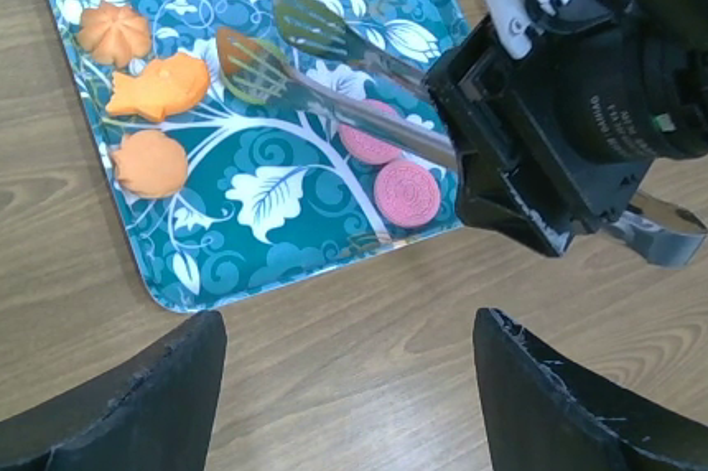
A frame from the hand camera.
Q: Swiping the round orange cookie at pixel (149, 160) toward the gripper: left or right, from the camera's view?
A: Right.
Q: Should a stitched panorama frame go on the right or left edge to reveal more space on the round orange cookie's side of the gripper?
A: Left.
